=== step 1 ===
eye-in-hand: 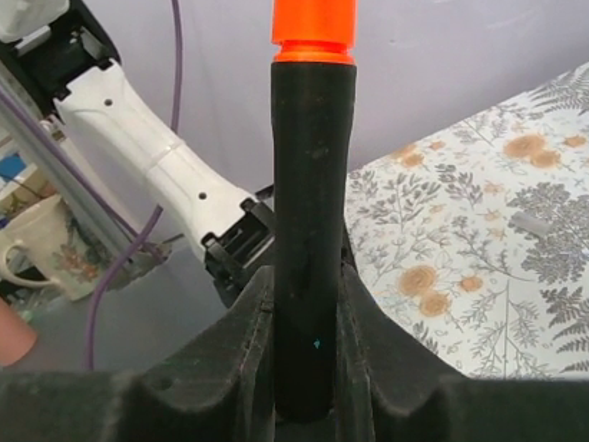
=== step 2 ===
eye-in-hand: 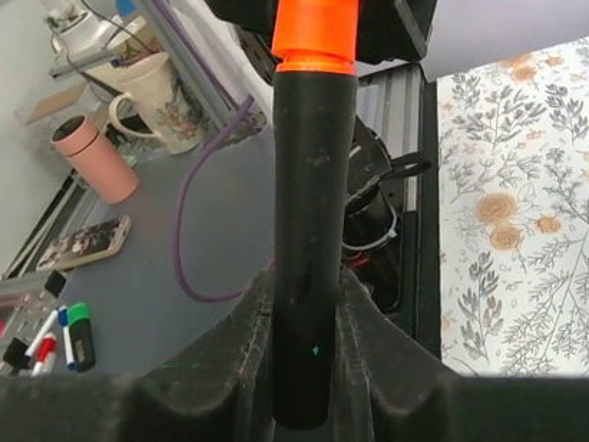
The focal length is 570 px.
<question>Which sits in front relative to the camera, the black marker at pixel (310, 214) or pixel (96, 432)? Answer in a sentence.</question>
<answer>Between the black marker at pixel (310, 214) and pixel (96, 432), the lens is nearest to pixel (96, 432).</answer>
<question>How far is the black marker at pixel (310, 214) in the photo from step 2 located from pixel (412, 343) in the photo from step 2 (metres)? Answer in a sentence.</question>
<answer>Going straight from the black marker at pixel (310, 214) in the photo from step 2 to pixel (412, 343) in the photo from step 2 covers 0.032 m.</answer>
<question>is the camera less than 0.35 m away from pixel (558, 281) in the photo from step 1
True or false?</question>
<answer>false</answer>
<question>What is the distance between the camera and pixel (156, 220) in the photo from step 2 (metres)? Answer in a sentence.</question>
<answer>The distance from the camera to pixel (156, 220) in the photo from step 2 is 0.808 m.</answer>
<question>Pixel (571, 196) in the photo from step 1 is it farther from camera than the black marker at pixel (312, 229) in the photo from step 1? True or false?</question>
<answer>true</answer>
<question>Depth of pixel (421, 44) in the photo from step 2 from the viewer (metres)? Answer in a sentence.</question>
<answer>The camera's distance to pixel (421, 44) in the photo from step 2 comes out to 0.146 m.</answer>
